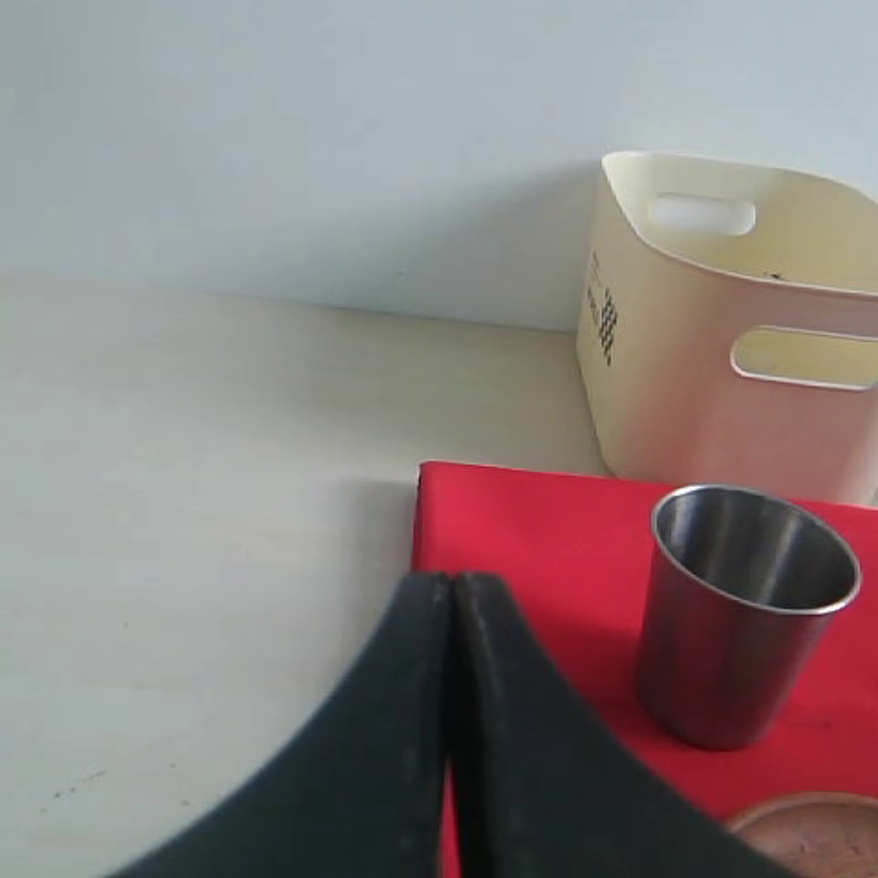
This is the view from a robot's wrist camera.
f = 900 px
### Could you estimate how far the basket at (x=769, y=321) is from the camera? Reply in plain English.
Looking through the camera, the basket at (x=769, y=321) is about 0.433 m away.

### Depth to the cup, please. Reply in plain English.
The depth at the cup is 0.360 m.

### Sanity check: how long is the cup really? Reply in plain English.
The real-world length of the cup comes to approximately 0.098 m.

